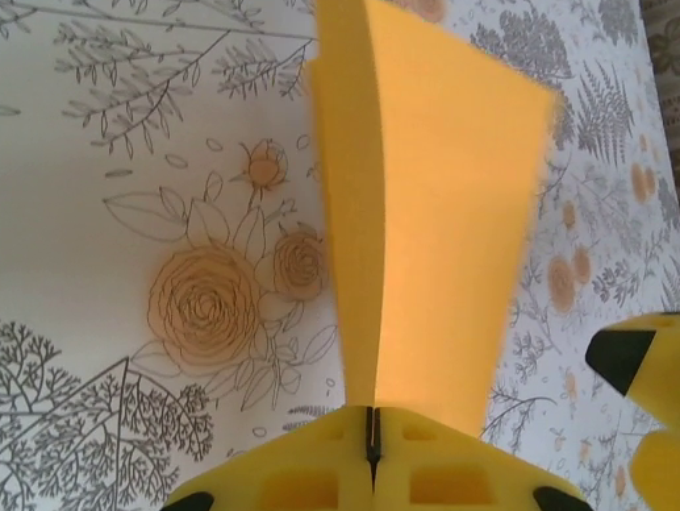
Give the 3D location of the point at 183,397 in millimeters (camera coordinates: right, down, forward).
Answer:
(-48, 43, 160)

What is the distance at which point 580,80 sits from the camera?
1.348ft

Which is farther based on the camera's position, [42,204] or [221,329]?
[221,329]

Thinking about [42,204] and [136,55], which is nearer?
[42,204]

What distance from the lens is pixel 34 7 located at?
143 mm

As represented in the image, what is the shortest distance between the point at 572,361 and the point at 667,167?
35.0cm

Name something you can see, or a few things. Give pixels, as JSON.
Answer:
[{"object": "paper plane", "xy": [432, 191]}]

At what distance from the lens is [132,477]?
0.148m

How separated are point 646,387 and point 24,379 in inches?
8.22

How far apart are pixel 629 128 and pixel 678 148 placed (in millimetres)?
168

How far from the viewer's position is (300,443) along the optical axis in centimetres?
7.8

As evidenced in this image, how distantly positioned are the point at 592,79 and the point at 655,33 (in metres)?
0.254

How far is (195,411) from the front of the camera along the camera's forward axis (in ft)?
0.531

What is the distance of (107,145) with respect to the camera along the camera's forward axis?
0.152 metres

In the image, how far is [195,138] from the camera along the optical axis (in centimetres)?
17.2

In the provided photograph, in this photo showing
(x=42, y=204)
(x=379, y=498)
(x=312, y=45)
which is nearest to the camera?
(x=379, y=498)

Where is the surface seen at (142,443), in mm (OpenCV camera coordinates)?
(-57, 54, 150)

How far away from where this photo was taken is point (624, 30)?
51.0 centimetres
